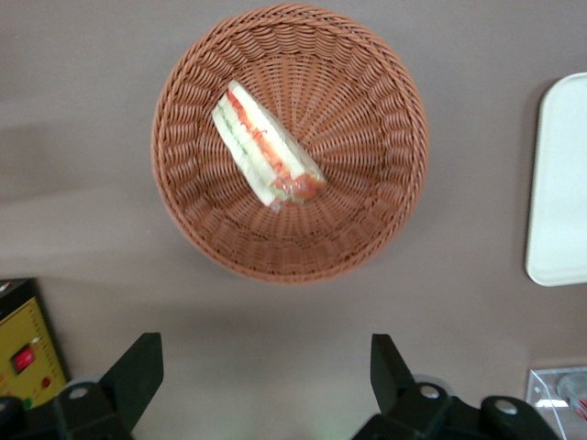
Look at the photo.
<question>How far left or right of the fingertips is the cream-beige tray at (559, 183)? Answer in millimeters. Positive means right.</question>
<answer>340</answer>
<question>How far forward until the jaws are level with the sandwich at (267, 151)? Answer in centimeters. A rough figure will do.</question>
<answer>17</answer>
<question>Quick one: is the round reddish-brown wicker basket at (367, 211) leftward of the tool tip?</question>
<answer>No</answer>
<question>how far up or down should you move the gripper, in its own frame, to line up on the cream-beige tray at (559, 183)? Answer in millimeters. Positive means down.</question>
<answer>-56</answer>
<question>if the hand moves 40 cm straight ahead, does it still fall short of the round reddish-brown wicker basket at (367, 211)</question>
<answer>No</answer>
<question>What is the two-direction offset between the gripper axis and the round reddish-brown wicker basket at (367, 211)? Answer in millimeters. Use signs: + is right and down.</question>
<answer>[99, -24]</answer>
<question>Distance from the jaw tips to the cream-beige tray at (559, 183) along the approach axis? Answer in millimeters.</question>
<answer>287</answer>
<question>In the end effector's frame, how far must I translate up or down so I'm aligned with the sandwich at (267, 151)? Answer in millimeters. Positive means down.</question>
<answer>-91</answer>
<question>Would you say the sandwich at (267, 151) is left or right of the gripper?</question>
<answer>left</answer>
